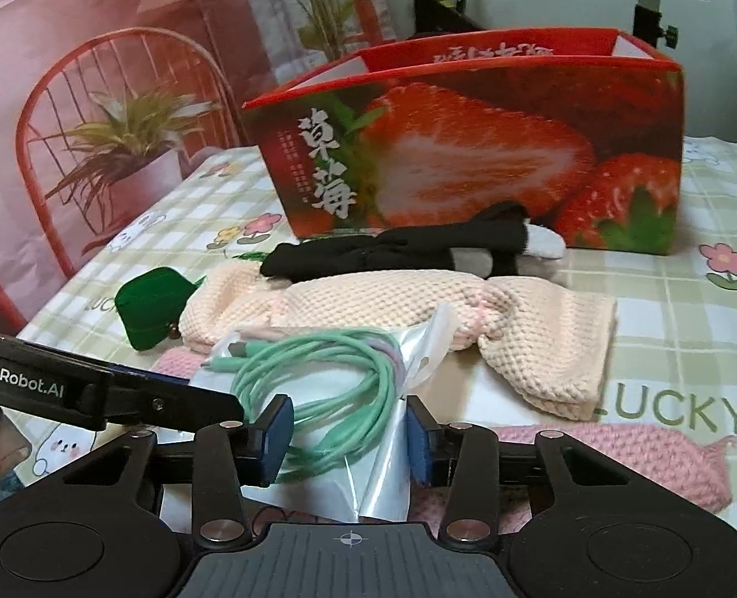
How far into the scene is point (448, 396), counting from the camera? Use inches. 7.9
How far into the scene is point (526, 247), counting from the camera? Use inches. 8.5
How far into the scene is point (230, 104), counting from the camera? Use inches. 28.0
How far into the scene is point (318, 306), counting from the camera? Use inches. 9.2
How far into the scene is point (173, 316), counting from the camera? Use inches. 11.3
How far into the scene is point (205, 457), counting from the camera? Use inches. 3.1
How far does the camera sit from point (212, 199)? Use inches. 20.5
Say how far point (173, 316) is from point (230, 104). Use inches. 23.1
